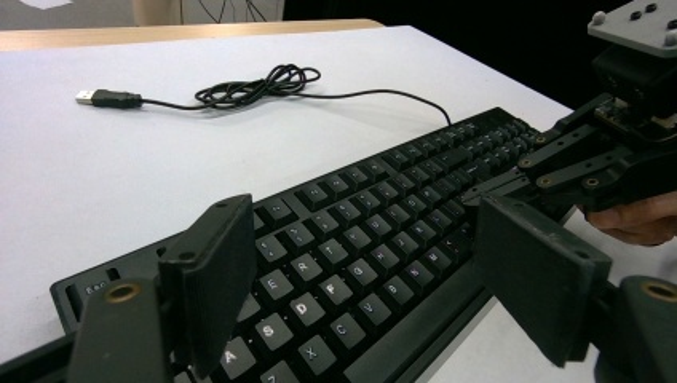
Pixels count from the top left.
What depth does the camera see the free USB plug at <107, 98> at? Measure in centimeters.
27.1 cm
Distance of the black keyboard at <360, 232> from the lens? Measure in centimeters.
20.7 cm
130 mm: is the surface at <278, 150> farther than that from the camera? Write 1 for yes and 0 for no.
1
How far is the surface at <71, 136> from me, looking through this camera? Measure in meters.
0.243 m
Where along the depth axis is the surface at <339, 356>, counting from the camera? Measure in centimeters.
15.5 cm
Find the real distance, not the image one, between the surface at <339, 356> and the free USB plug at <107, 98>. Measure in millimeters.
262 mm
